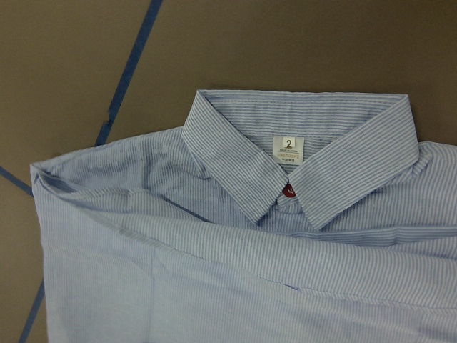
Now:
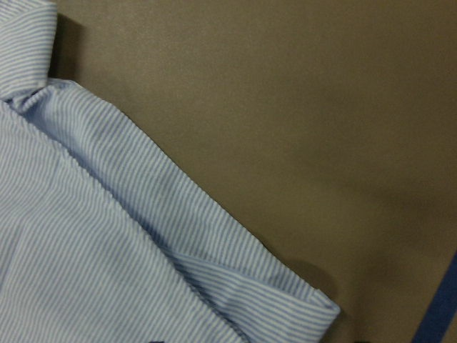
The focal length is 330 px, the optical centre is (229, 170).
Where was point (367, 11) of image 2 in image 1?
out of view
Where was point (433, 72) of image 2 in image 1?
out of view
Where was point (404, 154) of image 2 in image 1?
out of view
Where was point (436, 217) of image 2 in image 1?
out of view
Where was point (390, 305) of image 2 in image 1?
out of view
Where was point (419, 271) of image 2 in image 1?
out of view
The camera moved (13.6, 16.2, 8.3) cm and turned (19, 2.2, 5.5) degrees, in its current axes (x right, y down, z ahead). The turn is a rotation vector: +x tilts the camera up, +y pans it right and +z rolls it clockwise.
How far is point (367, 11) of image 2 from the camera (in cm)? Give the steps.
Match in image 1: out of view, so can't triangulate
Depth ≈ 15.1 cm
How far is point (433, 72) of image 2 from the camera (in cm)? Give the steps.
Match in image 1: out of view, so can't triangulate
Depth ≈ 14.4 cm
